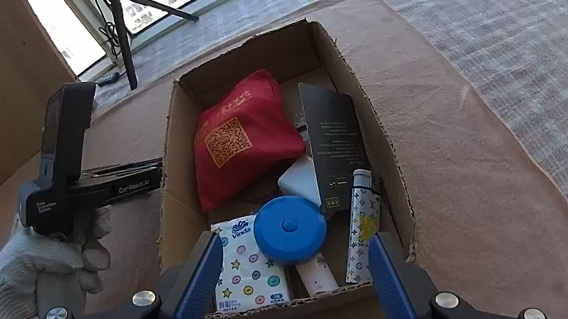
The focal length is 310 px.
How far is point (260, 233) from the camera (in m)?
0.207
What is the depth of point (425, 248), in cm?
20.9
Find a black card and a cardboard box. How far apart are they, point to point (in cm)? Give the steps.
Black card: pixel (336, 142), depth ≈ 23.5 cm
Cardboard box: pixel (299, 53), depth ≈ 33.2 cm
Gap across the image ≈ 10.7 cm
Depth gap = 33.2 - 23.5 = 9.7 cm
Total distance = √(gap across the image² + depth gap²) = √(10.7² + 9.7²) = 14.4 cm
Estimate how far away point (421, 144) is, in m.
0.257
